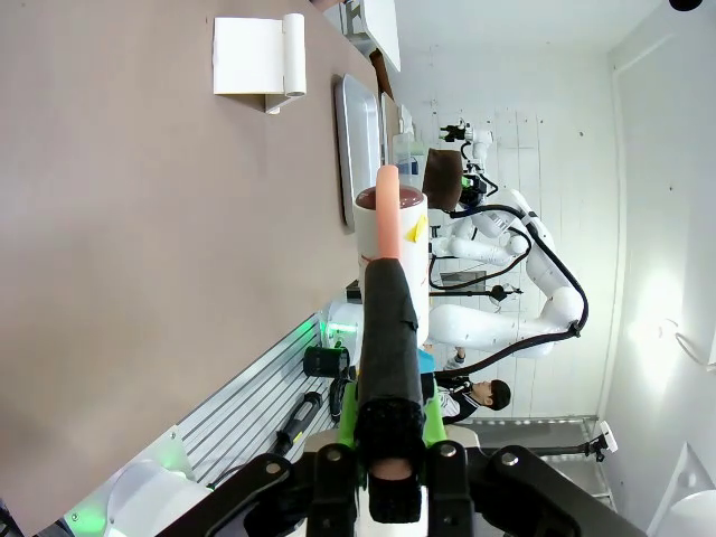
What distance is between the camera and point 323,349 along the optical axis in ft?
3.388

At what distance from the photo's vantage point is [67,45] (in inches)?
8.68

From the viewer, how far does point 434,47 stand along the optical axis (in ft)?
11.309

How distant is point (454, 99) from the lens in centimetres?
353.1

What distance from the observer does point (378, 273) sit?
15.8 centimetres

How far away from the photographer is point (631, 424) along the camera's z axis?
2.794 m

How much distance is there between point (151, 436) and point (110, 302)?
0.435ft

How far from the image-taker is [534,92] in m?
3.265

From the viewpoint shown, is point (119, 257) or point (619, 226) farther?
point (619, 226)

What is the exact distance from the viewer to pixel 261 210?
1.757 ft

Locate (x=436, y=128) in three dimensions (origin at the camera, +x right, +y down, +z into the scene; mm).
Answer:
(754, -1397, 3657)

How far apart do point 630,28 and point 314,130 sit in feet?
10.401

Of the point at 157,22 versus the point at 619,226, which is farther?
the point at 619,226

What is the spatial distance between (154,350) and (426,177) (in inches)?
34.20

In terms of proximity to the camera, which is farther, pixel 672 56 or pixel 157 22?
pixel 672 56

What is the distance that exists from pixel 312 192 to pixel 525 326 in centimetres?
66.7

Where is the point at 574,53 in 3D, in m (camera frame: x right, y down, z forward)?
(2.008, -2.054, 2.999)

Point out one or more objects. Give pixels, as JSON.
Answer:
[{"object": "white container", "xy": [418, 274]}]
